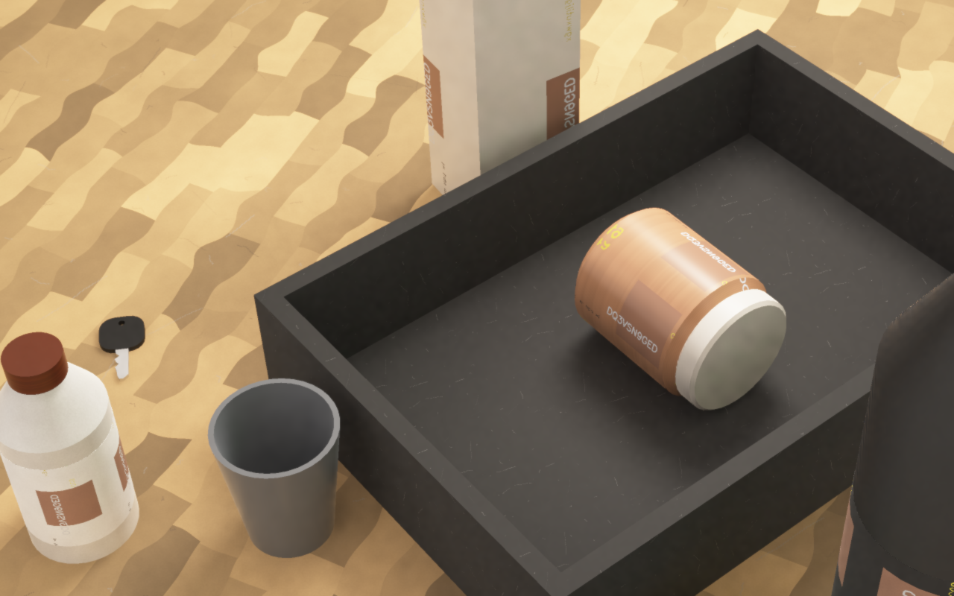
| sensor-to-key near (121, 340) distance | 100.6 cm |
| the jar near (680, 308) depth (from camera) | 90.8 cm |
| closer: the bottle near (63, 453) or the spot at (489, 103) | The bottle near (63, 453) |
